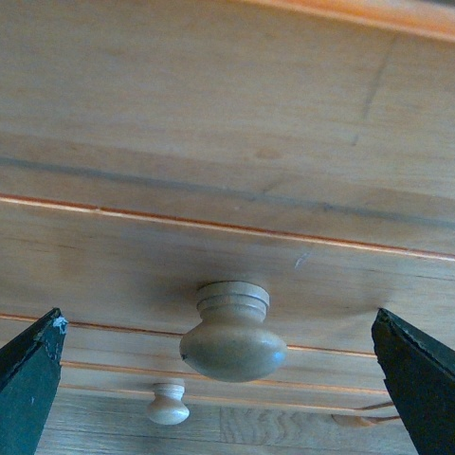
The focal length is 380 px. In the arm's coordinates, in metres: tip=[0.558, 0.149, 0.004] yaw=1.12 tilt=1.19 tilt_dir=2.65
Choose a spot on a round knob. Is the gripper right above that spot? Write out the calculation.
Round knob: pixel (167, 409)
Going straight down, the gripper lands at: (211, 316)
Error right in the image: about -0.001 m
Error up in the image: about 0.007 m, after correcting for the viewing angle (in raw pixels, the point is below the landing spot)
Image right, in the arm's axes = (cos(yaw), sin(yaw)) = (cos(1.12), sin(1.12)) = (0.436, 0.900)
Image up, in the arm's axes = (-sin(yaw), cos(yaw)) = (-0.900, 0.436)
Move = error right * image right + error up * image up = -0.001 * (0.436, 0.900) + 0.007 * (-0.900, 0.436) = (-0.007, 0.002) m
Goal = tip + move = (0.558, 0.149) + (-0.007, 0.002) = (0.551, 0.151) m
Length of the move = sqrt((-0.007)^2 + 0.002^2) = 0.007 m
Lined up (within 0.02 m)? 0.007 < 0.02, so yes
